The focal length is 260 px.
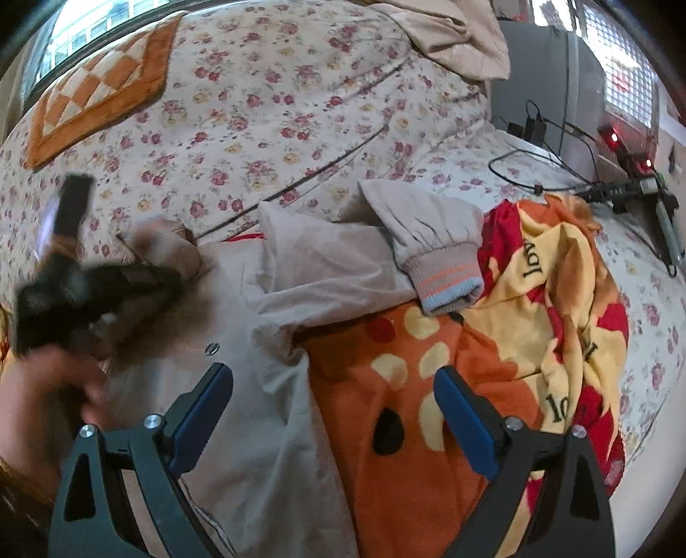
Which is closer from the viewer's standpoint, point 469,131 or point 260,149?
point 260,149

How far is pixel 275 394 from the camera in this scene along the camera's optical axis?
0.16 metres

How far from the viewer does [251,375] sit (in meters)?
0.18

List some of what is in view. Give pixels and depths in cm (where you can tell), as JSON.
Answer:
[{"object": "jacket", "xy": [266, 386], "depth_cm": 16.2}, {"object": "floral bedsheet", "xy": [257, 128], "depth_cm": 36.9}, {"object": "striped cuff", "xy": [446, 279], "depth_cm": 20.4}, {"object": "orange checked cushion", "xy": [99, 94]}, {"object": "power strip", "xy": [621, 189]}, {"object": "beige cloth", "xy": [454, 38]}]

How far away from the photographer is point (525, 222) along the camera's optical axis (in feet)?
0.72

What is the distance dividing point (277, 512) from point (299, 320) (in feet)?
0.41

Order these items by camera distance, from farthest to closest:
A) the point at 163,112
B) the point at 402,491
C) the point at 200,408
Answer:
1. the point at 163,112
2. the point at 402,491
3. the point at 200,408

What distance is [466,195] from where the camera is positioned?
1.049 feet

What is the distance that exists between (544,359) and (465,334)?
0.235 ft

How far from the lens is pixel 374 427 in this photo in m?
0.14

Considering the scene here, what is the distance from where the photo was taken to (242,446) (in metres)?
0.14

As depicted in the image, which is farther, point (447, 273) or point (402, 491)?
point (447, 273)

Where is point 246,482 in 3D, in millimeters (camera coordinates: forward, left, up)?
(119, 51, -111)

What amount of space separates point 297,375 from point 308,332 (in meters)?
0.06

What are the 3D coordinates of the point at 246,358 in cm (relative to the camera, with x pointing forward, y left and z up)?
(19.0, 6.6, -5.0)

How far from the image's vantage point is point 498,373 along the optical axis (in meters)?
0.16

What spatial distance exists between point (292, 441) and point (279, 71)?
524 mm

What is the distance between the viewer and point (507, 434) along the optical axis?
60mm
